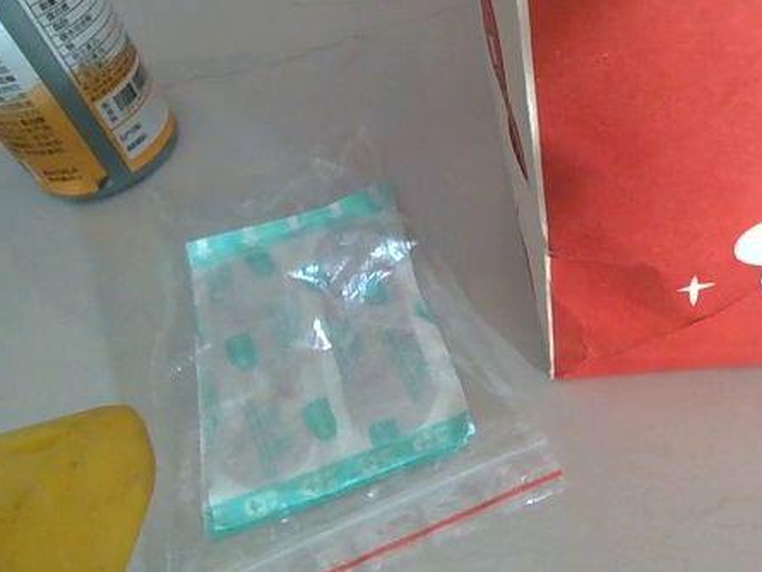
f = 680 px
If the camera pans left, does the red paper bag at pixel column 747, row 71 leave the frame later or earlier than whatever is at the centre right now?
Earlier
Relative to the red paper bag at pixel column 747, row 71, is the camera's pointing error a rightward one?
No
